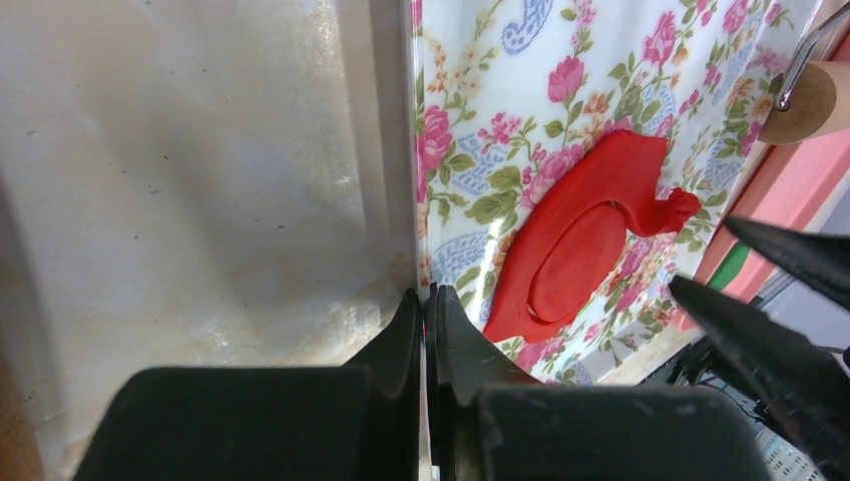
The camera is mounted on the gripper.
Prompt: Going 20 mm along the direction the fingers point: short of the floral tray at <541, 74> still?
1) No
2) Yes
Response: 2

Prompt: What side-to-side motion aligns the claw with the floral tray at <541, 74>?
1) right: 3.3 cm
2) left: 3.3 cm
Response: 1

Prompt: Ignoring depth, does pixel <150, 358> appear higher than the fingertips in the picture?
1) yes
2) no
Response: 2

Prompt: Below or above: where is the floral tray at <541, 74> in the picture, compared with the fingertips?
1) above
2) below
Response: 1

